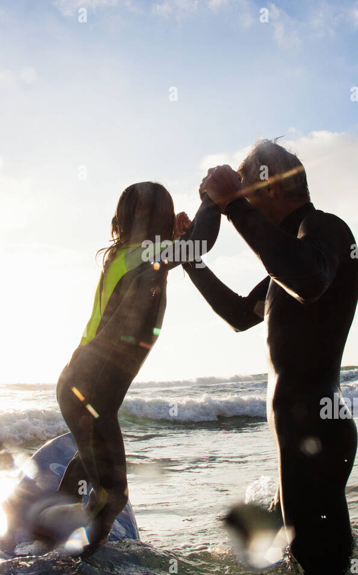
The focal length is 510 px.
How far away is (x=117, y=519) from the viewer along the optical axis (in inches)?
144

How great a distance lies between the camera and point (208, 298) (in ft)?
11.4

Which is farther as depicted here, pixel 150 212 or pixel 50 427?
pixel 50 427

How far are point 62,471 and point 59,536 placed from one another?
95 cm

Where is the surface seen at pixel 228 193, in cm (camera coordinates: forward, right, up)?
(266, 26, 49)

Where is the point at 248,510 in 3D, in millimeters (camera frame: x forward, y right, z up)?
(3366, 454, -1460)

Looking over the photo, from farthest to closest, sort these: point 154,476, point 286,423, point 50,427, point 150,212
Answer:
point 50,427 > point 154,476 > point 150,212 > point 286,423

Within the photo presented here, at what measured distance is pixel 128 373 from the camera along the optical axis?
9.62 ft

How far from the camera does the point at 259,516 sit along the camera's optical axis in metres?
3.17

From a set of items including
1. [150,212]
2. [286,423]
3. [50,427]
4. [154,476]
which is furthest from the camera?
[50,427]

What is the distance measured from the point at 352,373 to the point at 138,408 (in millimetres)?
11270

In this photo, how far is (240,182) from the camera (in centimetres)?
269

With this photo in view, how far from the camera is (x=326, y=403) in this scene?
264 cm

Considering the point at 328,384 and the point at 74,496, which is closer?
the point at 328,384

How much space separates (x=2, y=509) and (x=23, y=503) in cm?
26

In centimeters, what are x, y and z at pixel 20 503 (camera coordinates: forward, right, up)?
(382, -118, -162)

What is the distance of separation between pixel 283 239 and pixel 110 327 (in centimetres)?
120

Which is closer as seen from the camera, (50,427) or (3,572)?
(3,572)

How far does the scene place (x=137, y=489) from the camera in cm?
640

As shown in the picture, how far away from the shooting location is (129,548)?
11.0 feet

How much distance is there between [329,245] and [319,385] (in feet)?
2.48

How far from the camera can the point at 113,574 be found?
2927mm

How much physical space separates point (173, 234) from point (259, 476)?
4614mm
